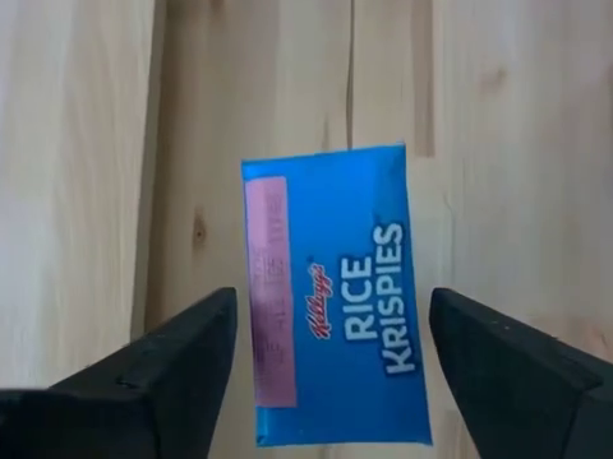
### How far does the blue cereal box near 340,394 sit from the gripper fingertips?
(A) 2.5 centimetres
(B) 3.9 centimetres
A

